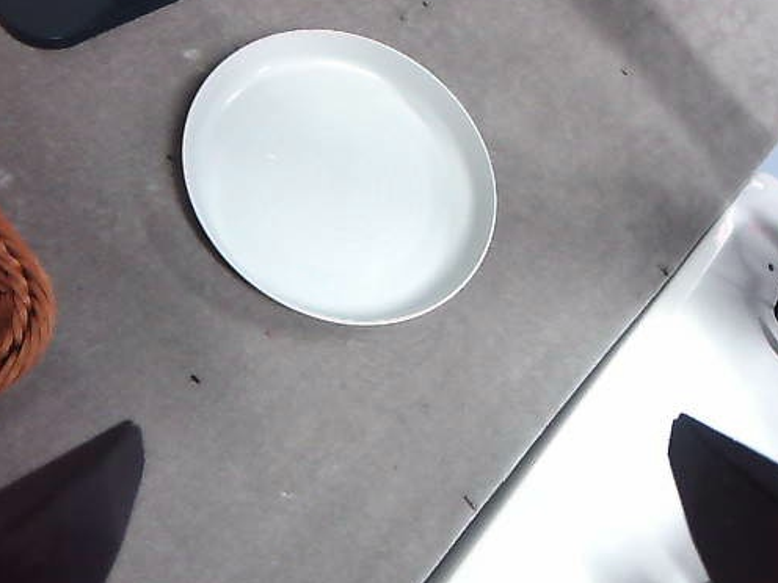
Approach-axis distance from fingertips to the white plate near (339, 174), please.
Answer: approximately 12.3 inches
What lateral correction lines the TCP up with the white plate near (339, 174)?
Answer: left 1.7 inches
